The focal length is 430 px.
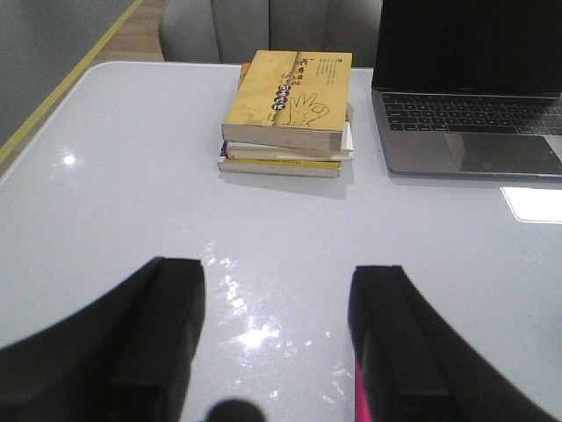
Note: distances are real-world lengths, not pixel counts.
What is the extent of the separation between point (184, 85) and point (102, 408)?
2.218 ft

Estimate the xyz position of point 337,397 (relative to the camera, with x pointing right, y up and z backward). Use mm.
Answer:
(44, -161, -339)

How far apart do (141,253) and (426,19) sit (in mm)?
509

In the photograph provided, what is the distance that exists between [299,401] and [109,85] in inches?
22.58

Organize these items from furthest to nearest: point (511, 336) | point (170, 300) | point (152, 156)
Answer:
point (152, 156)
point (511, 336)
point (170, 300)

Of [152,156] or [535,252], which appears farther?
[152,156]

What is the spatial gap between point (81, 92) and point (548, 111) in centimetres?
71.3

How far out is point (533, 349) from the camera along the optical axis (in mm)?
371

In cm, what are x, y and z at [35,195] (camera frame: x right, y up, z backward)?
(-28.6, -0.5, -50.5)

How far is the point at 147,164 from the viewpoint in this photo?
21.72 inches

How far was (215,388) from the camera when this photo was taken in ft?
1.13

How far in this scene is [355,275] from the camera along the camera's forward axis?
109 mm

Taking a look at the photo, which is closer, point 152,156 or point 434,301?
point 434,301

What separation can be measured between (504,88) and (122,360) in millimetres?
738

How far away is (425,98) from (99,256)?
1.679 ft

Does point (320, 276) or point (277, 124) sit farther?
point (277, 124)

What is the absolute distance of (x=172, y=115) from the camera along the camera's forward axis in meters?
0.64

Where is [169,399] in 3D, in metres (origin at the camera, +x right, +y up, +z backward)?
(-0.020, -0.037, -0.077)

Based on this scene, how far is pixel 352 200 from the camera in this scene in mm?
509

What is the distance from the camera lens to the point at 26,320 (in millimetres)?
385

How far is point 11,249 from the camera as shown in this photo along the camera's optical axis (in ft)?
1.46

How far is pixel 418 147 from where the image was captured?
57.4cm

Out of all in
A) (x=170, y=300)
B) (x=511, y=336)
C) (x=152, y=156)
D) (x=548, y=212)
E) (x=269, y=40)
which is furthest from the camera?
(x=269, y=40)
